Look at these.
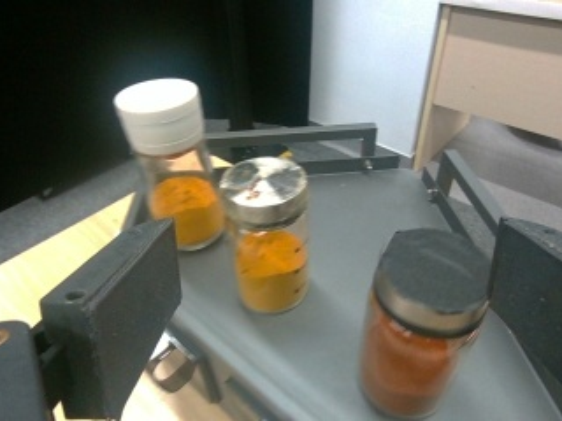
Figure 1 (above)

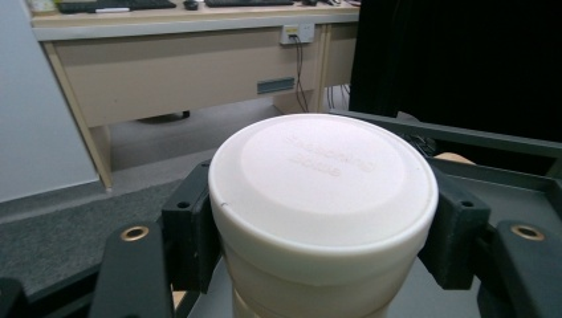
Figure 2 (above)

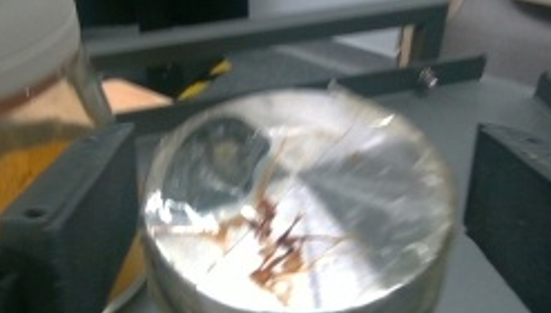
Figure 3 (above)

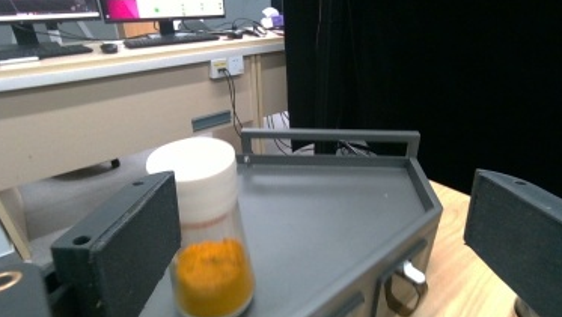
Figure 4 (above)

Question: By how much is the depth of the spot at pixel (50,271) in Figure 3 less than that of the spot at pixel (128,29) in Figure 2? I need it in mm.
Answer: 1054 mm

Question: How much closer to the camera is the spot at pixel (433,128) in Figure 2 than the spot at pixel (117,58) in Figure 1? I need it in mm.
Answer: 1212 mm

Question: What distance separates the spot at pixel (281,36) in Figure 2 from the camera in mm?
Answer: ~1385 mm

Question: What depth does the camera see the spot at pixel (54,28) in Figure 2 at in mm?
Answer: ~1037 mm

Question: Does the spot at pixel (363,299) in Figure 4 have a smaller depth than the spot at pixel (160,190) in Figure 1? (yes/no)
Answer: yes

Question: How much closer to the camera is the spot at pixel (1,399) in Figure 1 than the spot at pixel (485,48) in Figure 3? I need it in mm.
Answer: 1718 mm

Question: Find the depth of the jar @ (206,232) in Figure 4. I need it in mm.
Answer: ~202 mm

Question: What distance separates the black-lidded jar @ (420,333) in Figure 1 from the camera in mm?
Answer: ~185 mm

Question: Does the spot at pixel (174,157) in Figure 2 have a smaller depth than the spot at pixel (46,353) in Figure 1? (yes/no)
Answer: no

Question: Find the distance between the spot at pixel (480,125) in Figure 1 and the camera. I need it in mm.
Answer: ~2087 mm

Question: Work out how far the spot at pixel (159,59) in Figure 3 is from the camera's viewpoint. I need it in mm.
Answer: ~296 mm

